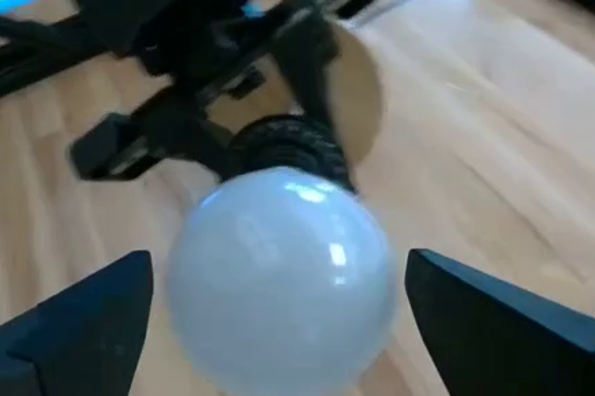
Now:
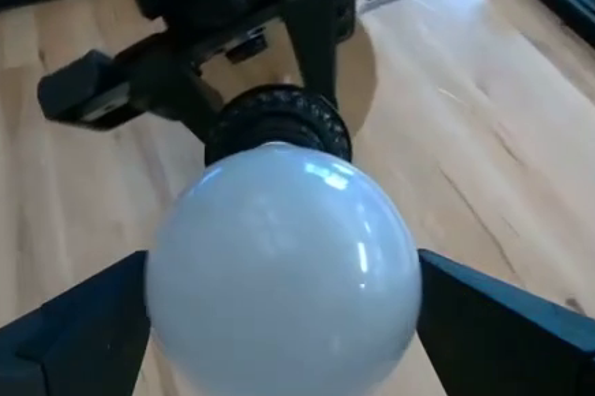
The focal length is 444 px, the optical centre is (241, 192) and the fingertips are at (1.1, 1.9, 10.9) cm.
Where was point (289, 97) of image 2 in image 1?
[282, 126]
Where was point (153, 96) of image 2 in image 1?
[169, 143]
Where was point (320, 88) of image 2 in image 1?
[314, 110]
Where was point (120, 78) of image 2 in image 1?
[137, 133]
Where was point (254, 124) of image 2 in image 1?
[256, 154]
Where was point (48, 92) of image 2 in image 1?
[78, 156]
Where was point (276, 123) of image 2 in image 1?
[274, 150]
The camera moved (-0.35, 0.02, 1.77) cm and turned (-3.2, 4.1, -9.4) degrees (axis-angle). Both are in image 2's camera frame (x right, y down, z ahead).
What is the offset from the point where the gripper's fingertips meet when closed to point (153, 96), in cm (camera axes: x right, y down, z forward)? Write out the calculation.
In image 1: (169, 143)
Lens distortion: small
Without the rotation = (169, 143) rotated by (3.2, -4.1, 9.4) degrees = (147, 103)
Parallax in y = 103 - 96 = 7 px, too small to triangulate
Estimated depth: about 19.2 cm
Right of the camera = (x - centre x) * depth / focal length = (153 - 241) * 19.2 / 444 = -3.8 cm
Down from the camera = (y - centre y) * depth / focal length = (96 - 192) * 19.2 / 444 = -4.2 cm
From the fingertips = (right, down, depth) - fingertips = (-3.8, -4.2, 19.2) - (1.1, 1.9, 10.9) = (-4.9, -6.1, 8.3) cm
Between the fingers? no
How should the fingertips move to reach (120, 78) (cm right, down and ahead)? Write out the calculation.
In image 1: (137, 133)
Lens distortion: small
Without the rotation = (137, 133) rotated by (3.2, -4.1, 9.4) degrees = (115, 87)
Parallax in y = 87 - 78 = 9 px, too small to triangulate
Estimated depth: about 19.8 cm
Right of the camera = (x - centre x) * depth / focal length = (120 - 241) * 19.8 / 444 = -5.4 cm
Down from the camera = (y - centre y) * depth / focal length = (78 - 192) * 19.8 / 444 = -5.1 cm
From the fingertips = (right, down, depth) - fingertips = (-5.4, -5.1, 19.8) - (1.1, 1.9, 10.9) = (-6.5, -7.0, 8.9) cm
Between the fingers? no
